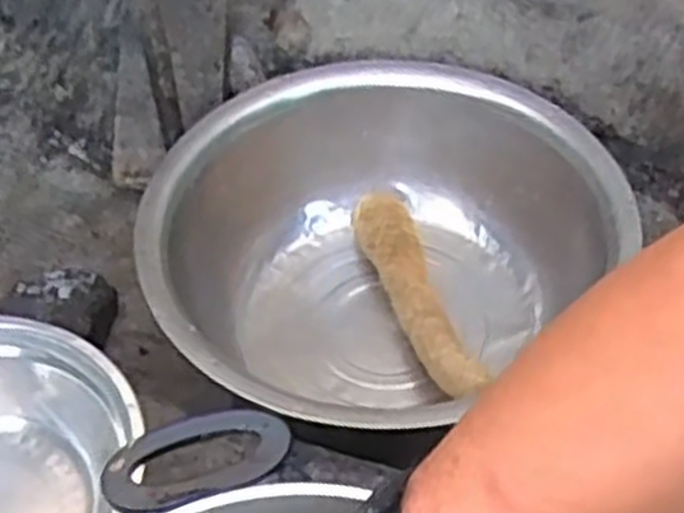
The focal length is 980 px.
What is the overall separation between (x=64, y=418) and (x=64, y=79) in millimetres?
484

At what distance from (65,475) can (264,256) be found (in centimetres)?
34.2

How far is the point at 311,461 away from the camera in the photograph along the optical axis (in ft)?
2.50

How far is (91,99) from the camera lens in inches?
44.69

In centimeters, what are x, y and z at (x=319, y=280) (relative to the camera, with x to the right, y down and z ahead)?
(-2.3, 2.6, 99.5)

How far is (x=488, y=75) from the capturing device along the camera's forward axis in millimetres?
962

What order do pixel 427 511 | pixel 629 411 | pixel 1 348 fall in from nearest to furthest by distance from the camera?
pixel 629 411
pixel 427 511
pixel 1 348

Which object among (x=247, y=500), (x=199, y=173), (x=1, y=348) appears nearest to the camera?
(x=247, y=500)

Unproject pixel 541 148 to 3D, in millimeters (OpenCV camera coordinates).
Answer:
(193, -103, 949)

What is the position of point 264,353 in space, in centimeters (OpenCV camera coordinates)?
(-7.4, 9.3, 93.2)

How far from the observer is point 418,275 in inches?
36.02

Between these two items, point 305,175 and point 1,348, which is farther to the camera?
point 305,175

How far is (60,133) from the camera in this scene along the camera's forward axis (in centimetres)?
109.9

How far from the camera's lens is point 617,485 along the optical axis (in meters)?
0.32

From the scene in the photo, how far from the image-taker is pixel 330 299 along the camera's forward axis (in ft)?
3.22

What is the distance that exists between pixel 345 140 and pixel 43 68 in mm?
325

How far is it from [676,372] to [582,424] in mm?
36

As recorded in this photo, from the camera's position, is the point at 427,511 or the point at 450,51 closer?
the point at 427,511

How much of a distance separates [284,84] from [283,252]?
0.17 meters

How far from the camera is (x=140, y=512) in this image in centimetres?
50.6

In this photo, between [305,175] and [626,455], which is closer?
[626,455]

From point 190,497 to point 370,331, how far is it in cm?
46.3

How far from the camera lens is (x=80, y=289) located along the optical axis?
3.116 feet
